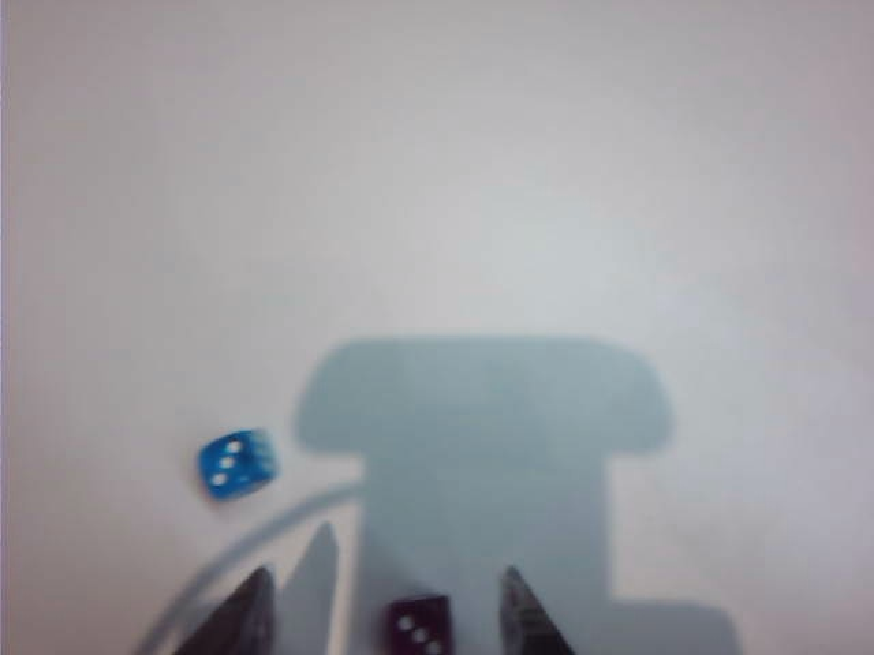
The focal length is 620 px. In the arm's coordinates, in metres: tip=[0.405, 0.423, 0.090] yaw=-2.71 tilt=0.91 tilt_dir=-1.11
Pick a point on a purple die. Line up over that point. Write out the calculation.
Purple die: at (419, 628)
Where the gripper would land: (411, 565)
Gap right in the image ≈ 0.004 m
Gap up in the image ≈ -0.011 m
Image right, in the arm's axes = (cos(yaw), sin(yaw)) = (cos(-2.71), sin(-2.71)) = (-0.908, -0.418)
Image up, in the arm's axes = (-sin(yaw), cos(yaw)) = (0.418, -0.908)
Move = gap right · image right + gap up · image up = 0.004 · (-0.908, -0.418) + (-0.011) · (0.418, -0.908) = (-0.008, 0.008) m
Goal = tip + move = (0.405, 0.423) + (-0.008, 0.008) = (0.397, 0.431) m
Length of the move = √((-0.008)² + 0.008²) = 0.011 m
Lined up already (within 0.02 m)? 0.011 < 0.02, so yes
